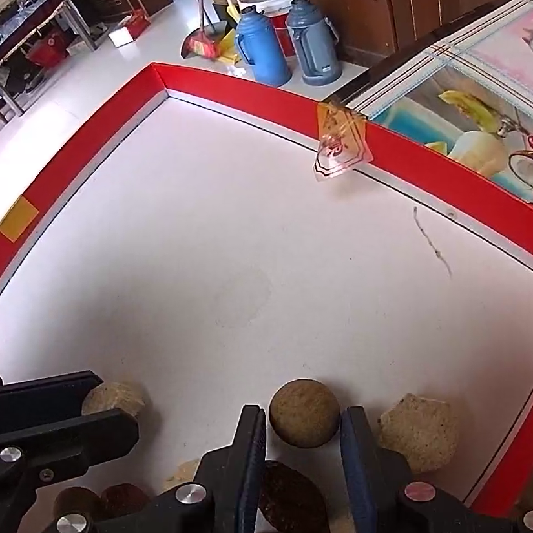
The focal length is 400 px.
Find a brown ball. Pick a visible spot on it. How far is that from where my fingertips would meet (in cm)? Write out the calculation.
Where the fingertips would meet: pixel (301, 425), depth ≈ 12.9 cm
Brown ball: pixel (303, 408), depth ≈ 11.6 cm
Forward = object depth − fingertip depth = 11.6 − 12.9 = -1.3 cm
Right of the fingertips ≈ 0.1 cm
Down from the fingertips ≈ -0.9 cm
Distance = √(forward² + right² + down²) = √((-1.3)² + 0.1² + (-0.9)²) = 1.6 cm
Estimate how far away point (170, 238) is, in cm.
17.5
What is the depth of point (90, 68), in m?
2.29
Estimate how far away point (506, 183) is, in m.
0.16
